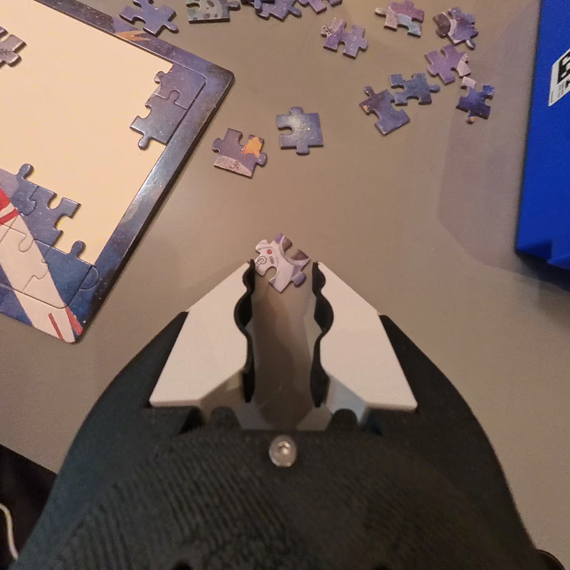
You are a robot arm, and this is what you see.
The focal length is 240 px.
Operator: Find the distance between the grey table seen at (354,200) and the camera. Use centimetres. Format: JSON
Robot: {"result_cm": 17.2}
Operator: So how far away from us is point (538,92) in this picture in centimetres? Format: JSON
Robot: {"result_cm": 19.0}
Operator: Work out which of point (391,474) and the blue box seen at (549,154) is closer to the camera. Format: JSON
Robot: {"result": "point (391,474)"}
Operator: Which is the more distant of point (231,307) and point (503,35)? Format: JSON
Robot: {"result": "point (503,35)"}
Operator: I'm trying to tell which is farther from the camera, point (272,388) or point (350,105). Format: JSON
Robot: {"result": "point (350,105)"}
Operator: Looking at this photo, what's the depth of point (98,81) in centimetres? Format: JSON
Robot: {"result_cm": 17.0}
